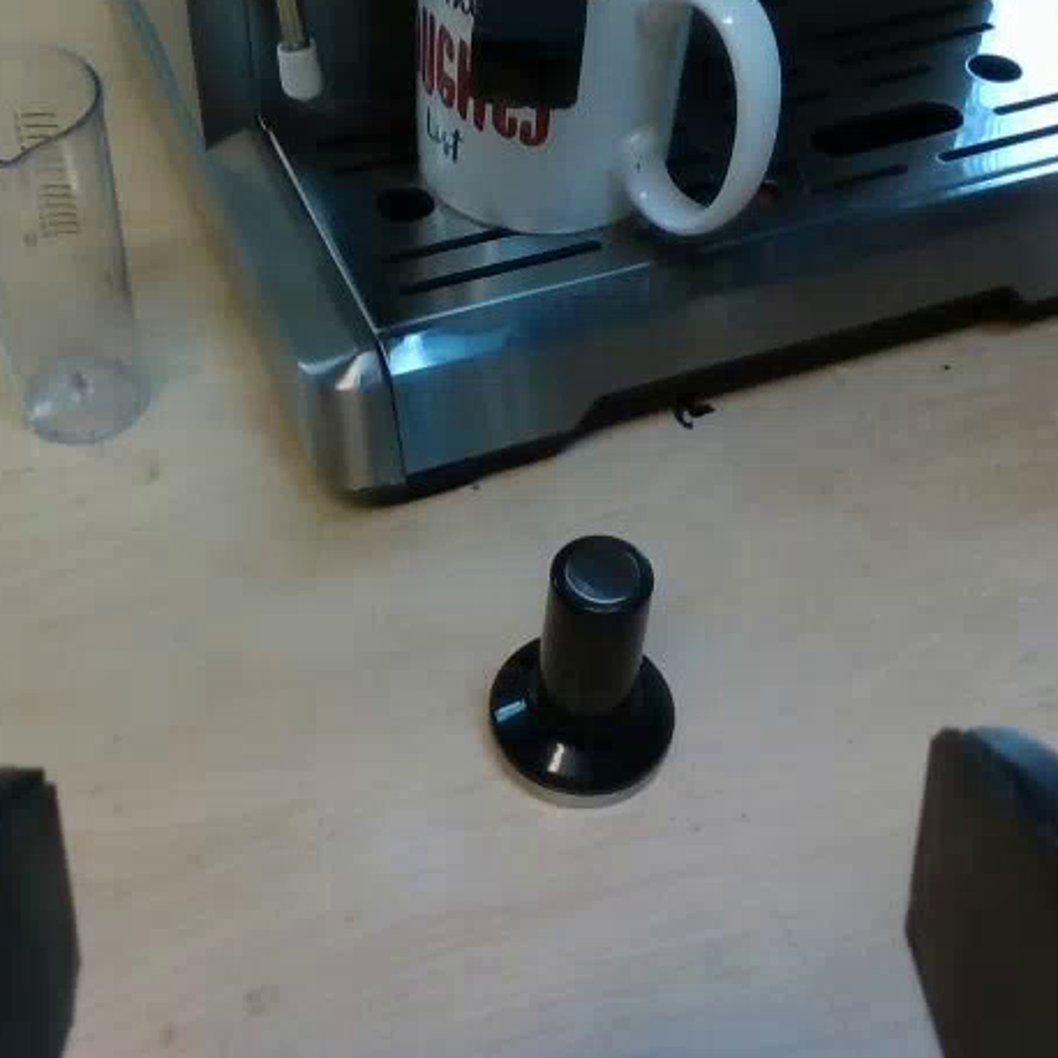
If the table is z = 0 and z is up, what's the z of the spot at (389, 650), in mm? It's 0 millimeters up.
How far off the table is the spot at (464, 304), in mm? Its height is 57 millimeters.
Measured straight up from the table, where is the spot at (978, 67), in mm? It's 56 millimeters up.
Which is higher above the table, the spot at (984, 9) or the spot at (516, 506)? It's the spot at (984, 9).
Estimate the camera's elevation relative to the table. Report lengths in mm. The camera is at 325 millimeters.
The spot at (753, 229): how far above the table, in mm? Its height is 57 millimeters.
